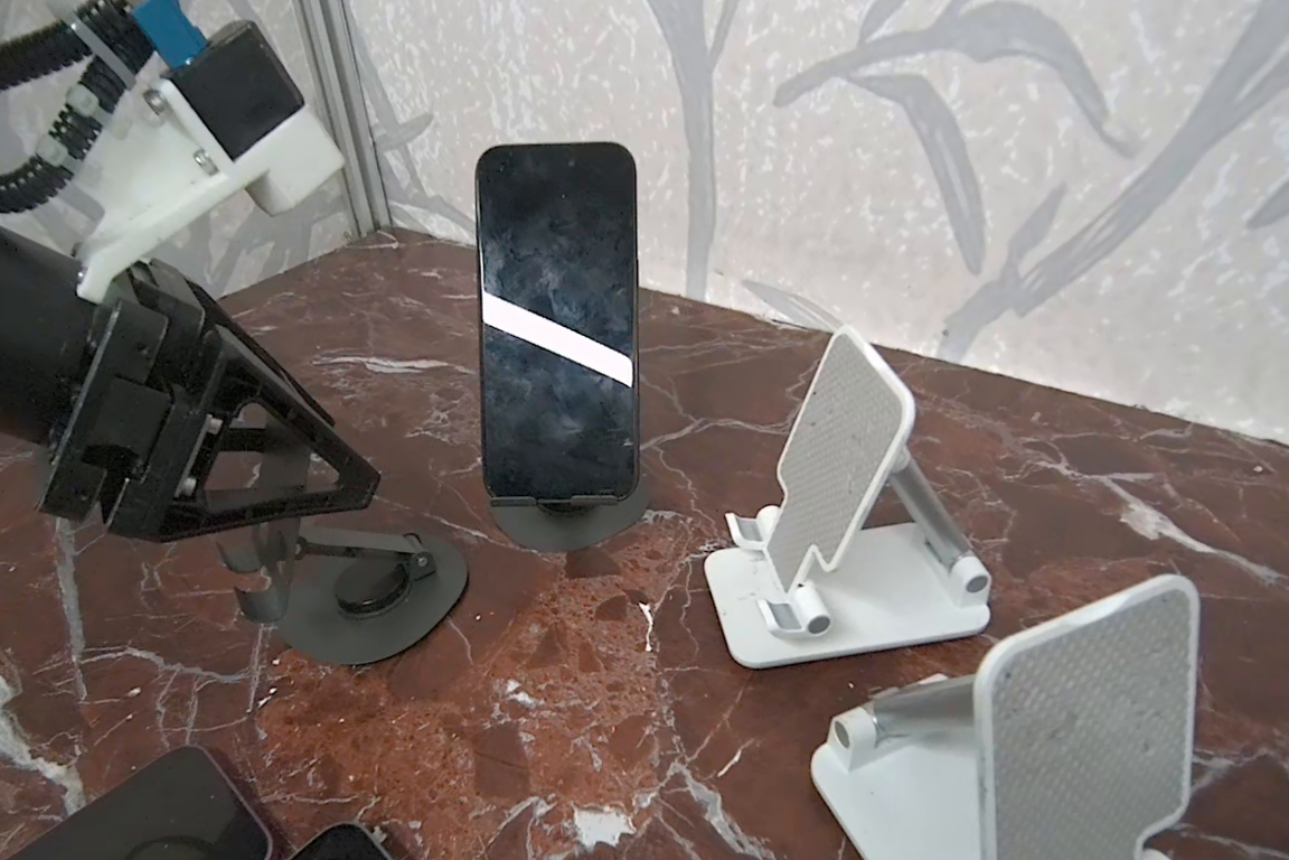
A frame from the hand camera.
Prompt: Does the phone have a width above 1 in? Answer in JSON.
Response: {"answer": true}

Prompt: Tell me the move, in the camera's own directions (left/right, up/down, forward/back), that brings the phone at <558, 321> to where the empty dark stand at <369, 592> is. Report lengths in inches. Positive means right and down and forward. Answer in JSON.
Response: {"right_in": -3.5, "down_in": 4.5, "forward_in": 0.5}

